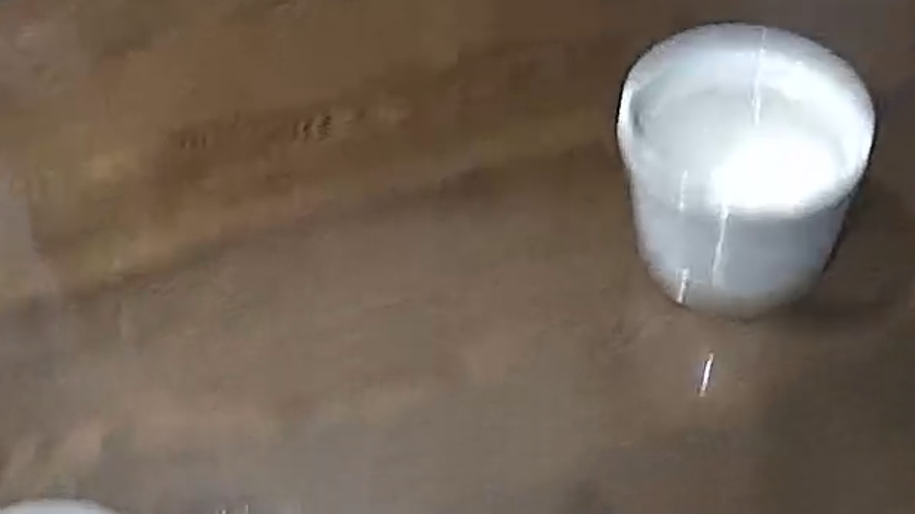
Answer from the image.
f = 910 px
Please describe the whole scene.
A white cup-like container stands on a brown, wood-toned surface, with a bright glare inside it. The surface has darker and lighter streaks and looks slightly shiny. The edge of another white object just shows at the bottom left.
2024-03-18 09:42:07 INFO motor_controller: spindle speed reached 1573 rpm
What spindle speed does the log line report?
The log line reports a spindle speed of 1573 rpm.
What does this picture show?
It shows a white cup-like container on a brown surface, with part of another white object at the bottom edge.
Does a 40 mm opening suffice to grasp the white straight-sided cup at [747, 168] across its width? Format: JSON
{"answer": false}
